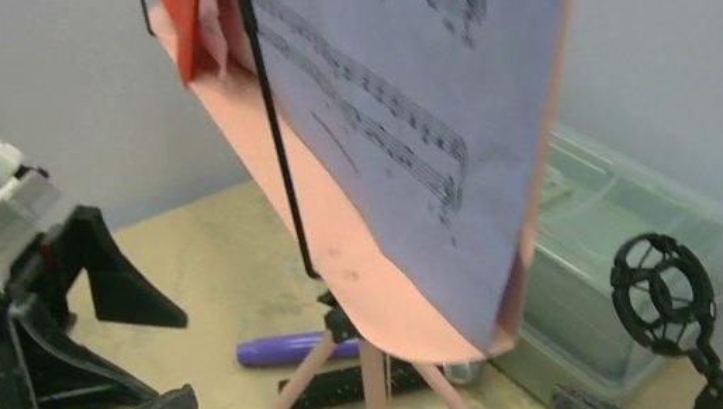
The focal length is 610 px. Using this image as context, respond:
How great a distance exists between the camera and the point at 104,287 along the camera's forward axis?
0.496m

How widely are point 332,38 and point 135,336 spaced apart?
0.674m

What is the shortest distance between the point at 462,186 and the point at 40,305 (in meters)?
0.332

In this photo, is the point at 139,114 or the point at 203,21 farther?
the point at 139,114

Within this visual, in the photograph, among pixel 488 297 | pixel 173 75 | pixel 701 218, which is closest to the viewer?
pixel 488 297

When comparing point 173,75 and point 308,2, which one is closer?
point 308,2

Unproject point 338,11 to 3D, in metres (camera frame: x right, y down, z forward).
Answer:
(-0.008, -0.064, 0.209)

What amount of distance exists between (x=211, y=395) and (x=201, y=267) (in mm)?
222

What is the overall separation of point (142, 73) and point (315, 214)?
0.729 metres

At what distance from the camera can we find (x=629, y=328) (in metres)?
0.453

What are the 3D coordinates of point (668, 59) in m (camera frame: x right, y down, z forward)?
(0.312, -0.147, 0.618)

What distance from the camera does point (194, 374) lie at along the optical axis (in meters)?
0.734

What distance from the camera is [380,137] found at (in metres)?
0.201

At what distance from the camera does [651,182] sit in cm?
63.1

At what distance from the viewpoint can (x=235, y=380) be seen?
28.40 inches

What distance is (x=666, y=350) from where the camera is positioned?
447mm

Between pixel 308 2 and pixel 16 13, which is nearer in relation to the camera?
pixel 308 2

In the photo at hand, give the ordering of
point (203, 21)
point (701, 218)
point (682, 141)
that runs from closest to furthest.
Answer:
point (203, 21) → point (701, 218) → point (682, 141)

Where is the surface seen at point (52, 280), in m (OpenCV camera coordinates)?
(-0.224, 0.056, 0.446)

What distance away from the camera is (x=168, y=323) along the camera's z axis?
50.8 centimetres

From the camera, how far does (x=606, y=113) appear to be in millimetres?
708

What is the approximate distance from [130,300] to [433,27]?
41.8cm
